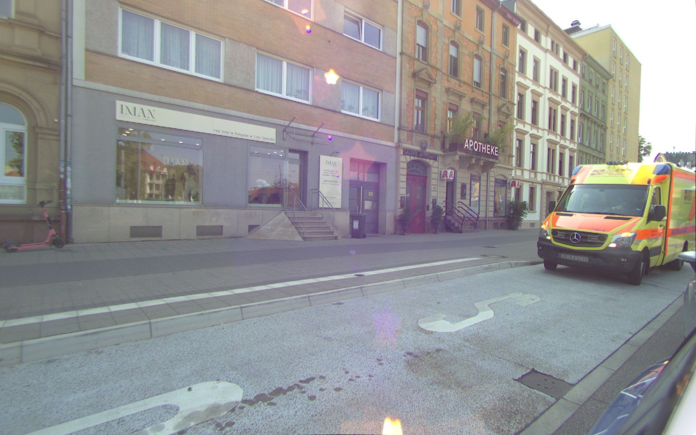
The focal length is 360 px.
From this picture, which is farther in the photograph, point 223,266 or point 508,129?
point 508,129

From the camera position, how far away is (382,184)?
18703 millimetres

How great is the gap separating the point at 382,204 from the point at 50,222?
44.1 ft

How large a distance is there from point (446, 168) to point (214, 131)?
1335 cm

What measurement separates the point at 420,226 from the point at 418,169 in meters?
3.12

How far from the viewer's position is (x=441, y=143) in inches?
829

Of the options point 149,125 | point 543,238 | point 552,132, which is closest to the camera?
point 543,238

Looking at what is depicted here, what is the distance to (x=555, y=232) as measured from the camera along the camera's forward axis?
8246 millimetres

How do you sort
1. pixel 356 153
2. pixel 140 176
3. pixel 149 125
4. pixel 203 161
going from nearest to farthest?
pixel 149 125, pixel 203 161, pixel 356 153, pixel 140 176

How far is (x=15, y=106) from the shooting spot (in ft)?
31.9

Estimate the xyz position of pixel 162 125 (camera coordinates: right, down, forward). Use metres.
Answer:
(-5.84, -2.74, 11.65)

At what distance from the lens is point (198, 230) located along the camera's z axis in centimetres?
1247

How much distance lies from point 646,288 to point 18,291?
35.0 ft

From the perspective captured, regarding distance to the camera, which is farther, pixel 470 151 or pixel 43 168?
pixel 470 151

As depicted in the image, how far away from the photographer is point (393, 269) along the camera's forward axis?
23.5 ft

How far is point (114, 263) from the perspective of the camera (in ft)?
24.4

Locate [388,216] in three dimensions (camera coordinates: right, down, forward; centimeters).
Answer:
(235, 14, 1854)

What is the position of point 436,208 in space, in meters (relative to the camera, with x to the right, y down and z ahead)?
(5.28, -0.27, 20.35)

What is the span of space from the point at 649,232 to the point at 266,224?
11.2 m

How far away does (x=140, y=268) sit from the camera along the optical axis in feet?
23.1

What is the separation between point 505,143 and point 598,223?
17.8 m

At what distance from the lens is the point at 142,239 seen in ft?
37.1

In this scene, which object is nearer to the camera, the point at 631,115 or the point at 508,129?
the point at 508,129
